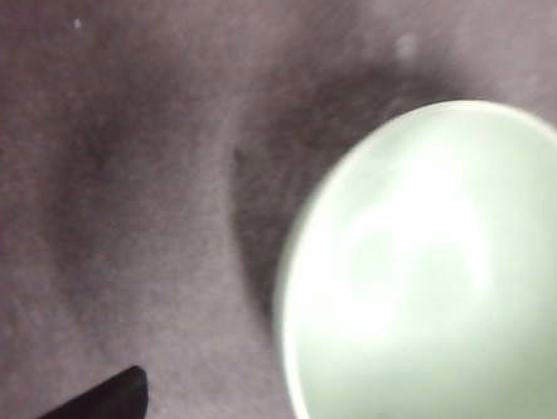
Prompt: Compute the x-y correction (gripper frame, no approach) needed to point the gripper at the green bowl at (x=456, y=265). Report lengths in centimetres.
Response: right by 4.0 cm, then down by 2.4 cm

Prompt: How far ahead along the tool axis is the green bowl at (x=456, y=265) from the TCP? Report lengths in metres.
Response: approximately 0.121 m

